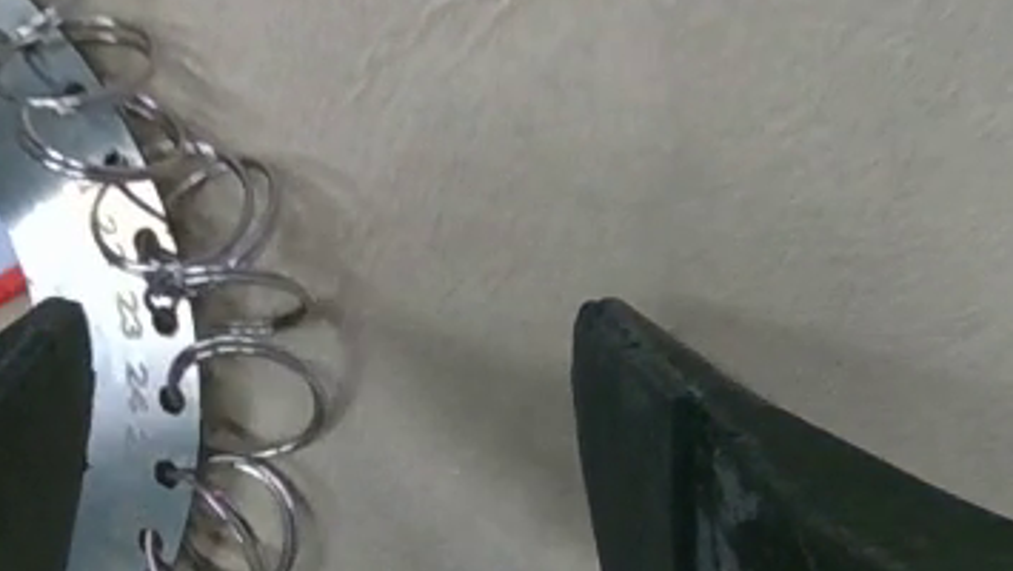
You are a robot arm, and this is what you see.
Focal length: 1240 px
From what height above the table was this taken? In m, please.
About 0.154 m
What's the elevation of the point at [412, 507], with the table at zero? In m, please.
About 0.000 m
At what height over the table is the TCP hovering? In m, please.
About 0.020 m
